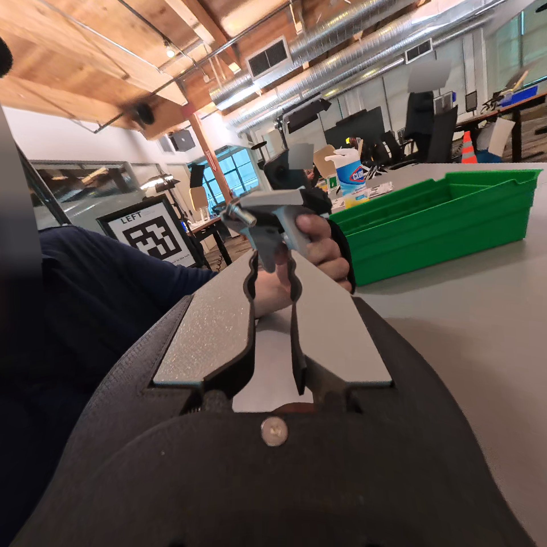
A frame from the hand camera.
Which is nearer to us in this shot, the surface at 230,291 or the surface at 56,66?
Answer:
The surface at 230,291 is the nearer one.
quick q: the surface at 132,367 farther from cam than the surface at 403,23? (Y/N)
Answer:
N
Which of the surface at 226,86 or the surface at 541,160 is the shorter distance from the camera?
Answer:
The surface at 541,160 is nearer.
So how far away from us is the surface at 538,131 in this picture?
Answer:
Around 4.18 m.
